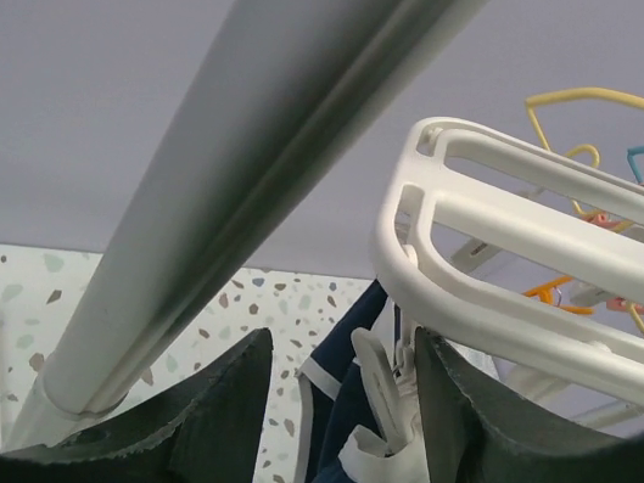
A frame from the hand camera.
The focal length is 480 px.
Operator check: the clip located at column 382, row 402 left or right of TCP?
Right.
